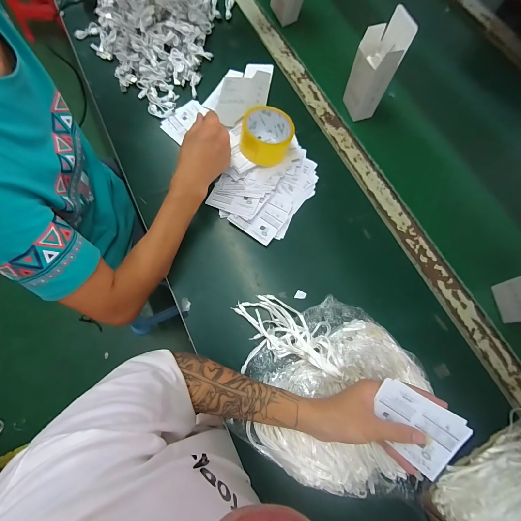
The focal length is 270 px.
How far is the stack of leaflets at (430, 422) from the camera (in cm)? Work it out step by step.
Opposite edges: (376, 392), (454, 456)
Real size ≈ 11.9 cm
Apparent size = √((454 - 376)² + (456 - 392)²) = 101 px
Distance from the camera = focal length × real size / apparent size = 270 × 11.9 / 101 = 31.8 cm
